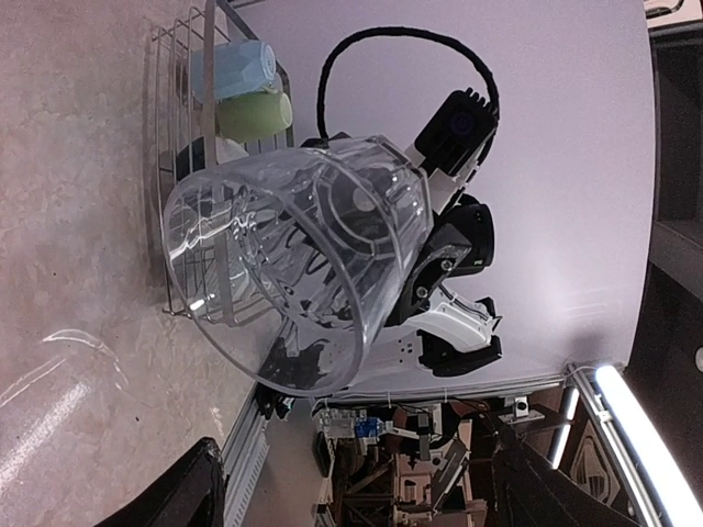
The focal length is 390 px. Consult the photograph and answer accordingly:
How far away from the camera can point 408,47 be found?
2.297 ft

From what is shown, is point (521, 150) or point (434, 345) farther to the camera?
point (521, 150)

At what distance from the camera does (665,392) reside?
2.492m

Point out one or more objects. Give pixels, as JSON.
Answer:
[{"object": "tumbler", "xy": [293, 264]}]

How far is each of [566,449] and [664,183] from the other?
2791 millimetres

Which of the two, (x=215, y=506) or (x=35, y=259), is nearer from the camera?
(x=215, y=506)

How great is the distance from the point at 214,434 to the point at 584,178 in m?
0.883

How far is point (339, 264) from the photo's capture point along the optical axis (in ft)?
0.360

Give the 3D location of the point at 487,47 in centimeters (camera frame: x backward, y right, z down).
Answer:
(-68.0, 27.6, -44.5)

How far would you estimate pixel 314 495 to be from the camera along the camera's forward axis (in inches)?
35.98

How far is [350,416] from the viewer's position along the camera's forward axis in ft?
3.650

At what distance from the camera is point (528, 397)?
99.4 cm

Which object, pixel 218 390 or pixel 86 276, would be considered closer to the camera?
pixel 86 276

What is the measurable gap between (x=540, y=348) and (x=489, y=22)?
0.793 metres

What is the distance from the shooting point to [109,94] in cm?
33.9

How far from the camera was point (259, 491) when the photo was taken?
0.607 metres

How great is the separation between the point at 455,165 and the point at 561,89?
2.211 ft

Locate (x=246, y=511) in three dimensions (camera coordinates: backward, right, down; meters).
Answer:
(-0.545, -0.178, 0.414)
